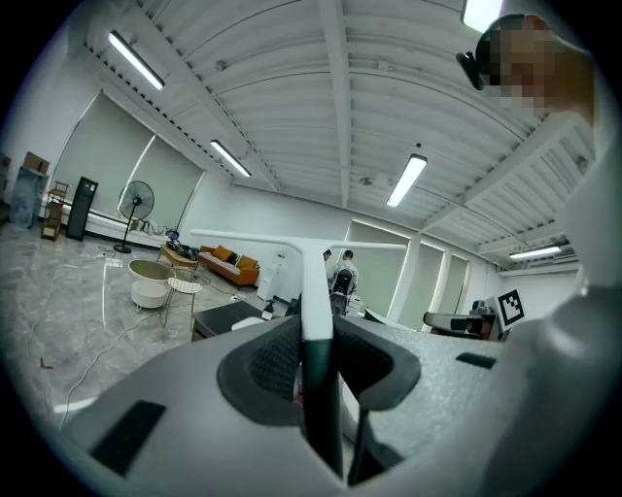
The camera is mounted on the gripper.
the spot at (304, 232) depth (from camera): 355.7 centimeters
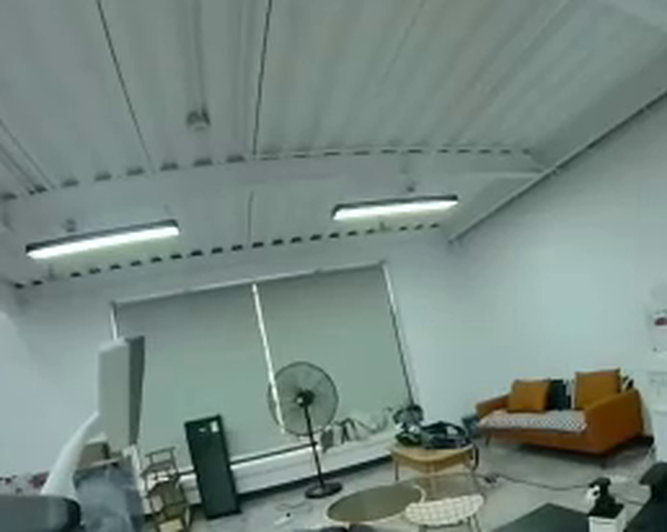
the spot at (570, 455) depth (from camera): 282.5 centimeters
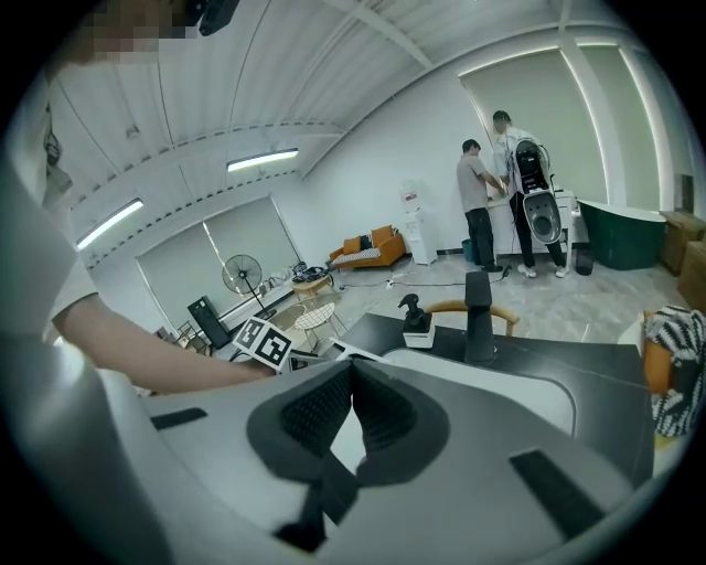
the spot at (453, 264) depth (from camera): 215.9 centimeters
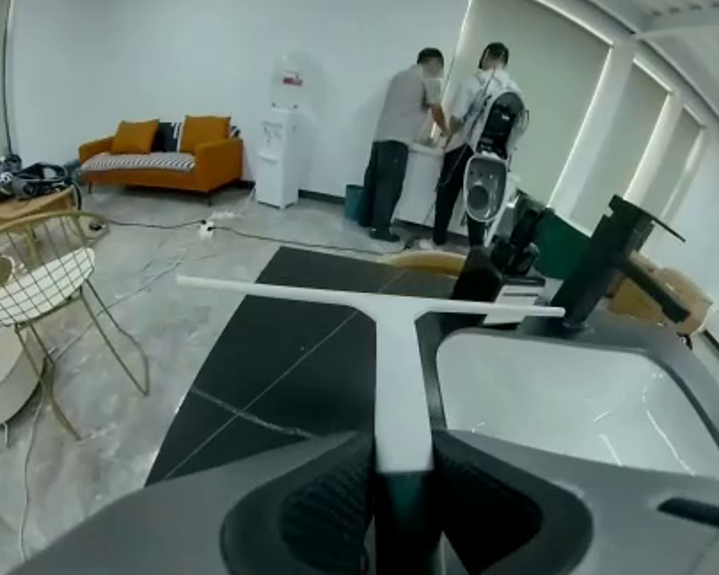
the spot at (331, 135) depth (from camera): 228.3 centimeters
